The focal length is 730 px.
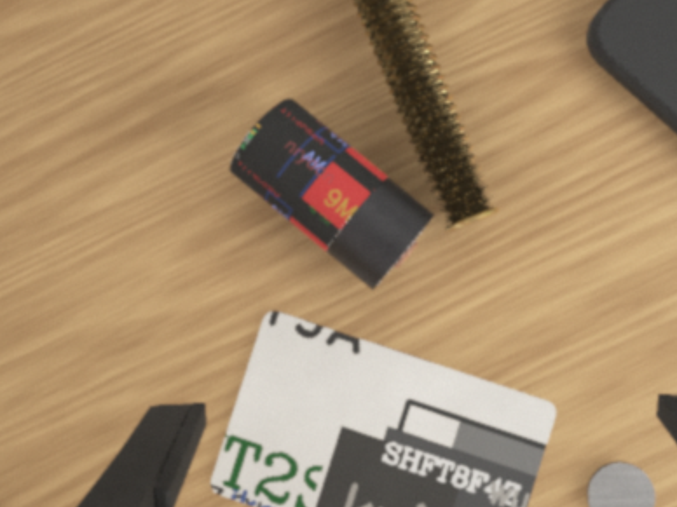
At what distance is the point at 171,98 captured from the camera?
0.214 metres

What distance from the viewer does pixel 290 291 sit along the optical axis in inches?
8.33

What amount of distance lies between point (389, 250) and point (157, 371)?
81mm

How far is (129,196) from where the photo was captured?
21.6 cm

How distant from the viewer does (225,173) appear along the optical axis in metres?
0.212

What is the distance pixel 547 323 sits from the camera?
0.204 m

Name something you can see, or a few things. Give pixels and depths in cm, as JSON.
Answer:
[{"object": "card", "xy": [384, 448], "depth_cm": 20.9}, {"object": "coin", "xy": [620, 495], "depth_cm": 20.1}, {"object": "battery", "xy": [330, 192], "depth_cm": 18.3}]

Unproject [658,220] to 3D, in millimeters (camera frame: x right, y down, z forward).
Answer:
(89, -9, 199)

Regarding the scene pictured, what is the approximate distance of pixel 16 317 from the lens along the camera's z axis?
22.1cm

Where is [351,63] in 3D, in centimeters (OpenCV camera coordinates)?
(0.4, -5.5, 20.7)

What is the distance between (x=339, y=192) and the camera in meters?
0.183

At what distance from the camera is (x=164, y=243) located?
21.5cm
